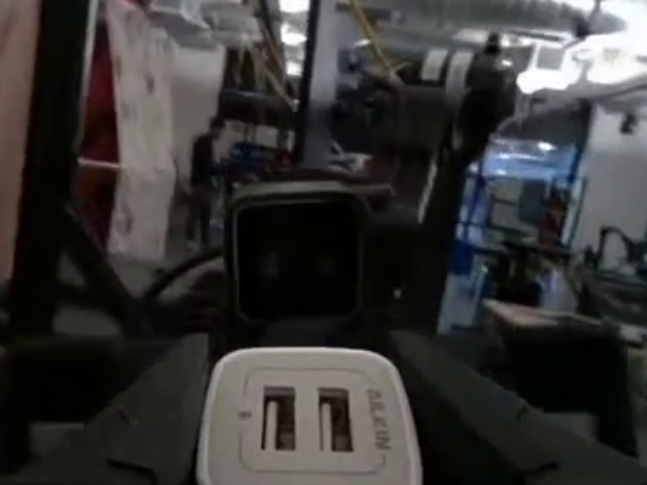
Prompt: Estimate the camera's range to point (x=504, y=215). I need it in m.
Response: 4.82 meters

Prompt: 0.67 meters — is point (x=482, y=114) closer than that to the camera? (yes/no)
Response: yes

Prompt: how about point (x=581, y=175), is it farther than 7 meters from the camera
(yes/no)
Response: no

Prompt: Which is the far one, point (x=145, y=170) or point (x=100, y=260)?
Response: point (x=145, y=170)

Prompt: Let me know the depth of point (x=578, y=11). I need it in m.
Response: 4.18 meters

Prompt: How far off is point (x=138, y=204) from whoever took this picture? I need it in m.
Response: 2.09 meters

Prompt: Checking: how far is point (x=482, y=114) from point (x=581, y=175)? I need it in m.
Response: 4.81 meters

